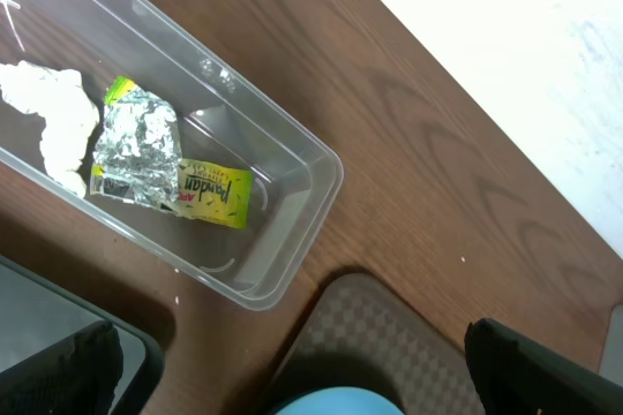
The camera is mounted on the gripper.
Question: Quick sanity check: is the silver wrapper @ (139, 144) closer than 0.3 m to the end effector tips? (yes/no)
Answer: Yes

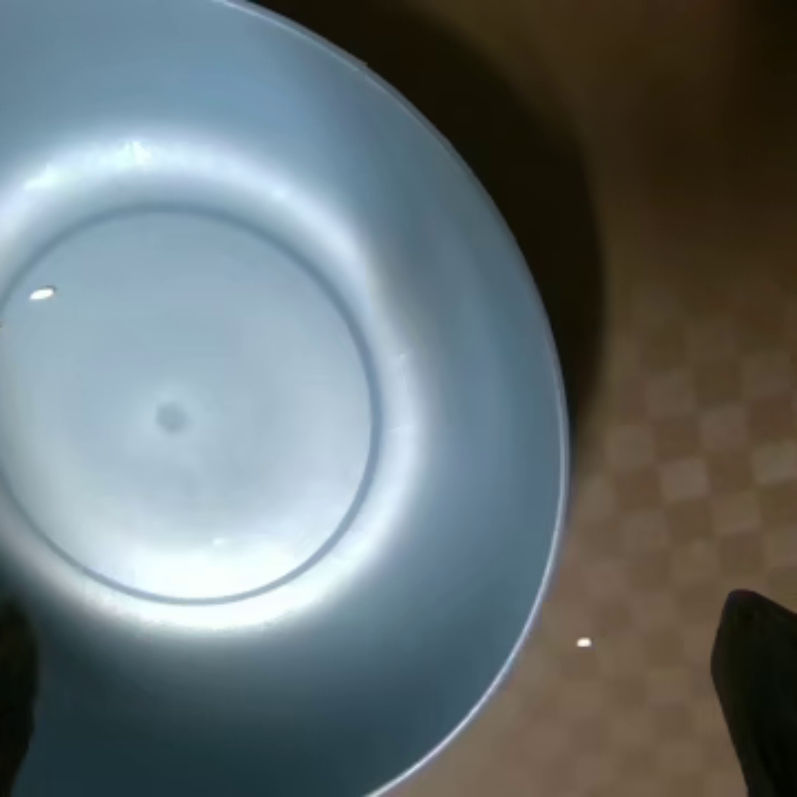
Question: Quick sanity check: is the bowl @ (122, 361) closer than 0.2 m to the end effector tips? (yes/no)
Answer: Yes

